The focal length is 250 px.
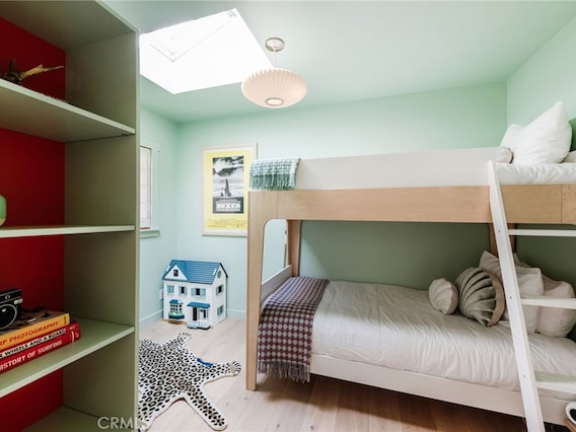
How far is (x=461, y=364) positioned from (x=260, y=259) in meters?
1.29

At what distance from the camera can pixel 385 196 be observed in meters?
1.52

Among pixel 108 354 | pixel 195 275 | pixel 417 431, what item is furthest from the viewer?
pixel 195 275

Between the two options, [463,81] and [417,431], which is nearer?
[417,431]

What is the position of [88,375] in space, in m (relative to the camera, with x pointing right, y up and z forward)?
(-0.84, -0.67, 1.04)

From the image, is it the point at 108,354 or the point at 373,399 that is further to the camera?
the point at 373,399

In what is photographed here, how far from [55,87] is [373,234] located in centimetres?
250

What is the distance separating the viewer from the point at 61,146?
106cm

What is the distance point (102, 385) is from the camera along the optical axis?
1.01 meters

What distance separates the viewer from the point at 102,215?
1.01m

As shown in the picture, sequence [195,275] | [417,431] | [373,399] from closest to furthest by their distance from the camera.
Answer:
[417,431] < [373,399] < [195,275]

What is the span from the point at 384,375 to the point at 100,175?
181 cm

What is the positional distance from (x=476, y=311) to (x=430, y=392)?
1.97 feet

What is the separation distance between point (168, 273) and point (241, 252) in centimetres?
87

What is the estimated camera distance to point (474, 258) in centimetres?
232

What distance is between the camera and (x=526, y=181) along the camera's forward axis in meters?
1.34

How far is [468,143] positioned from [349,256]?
4.93 feet

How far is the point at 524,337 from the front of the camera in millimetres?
1098

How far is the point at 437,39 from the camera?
169cm

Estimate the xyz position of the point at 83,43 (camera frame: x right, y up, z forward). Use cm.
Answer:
(-85, 72, 102)

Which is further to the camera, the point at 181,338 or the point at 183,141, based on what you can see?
the point at 183,141

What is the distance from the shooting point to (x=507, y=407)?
1.32 metres

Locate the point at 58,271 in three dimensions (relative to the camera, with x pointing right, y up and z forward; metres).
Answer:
(-0.99, -0.24, 1.06)
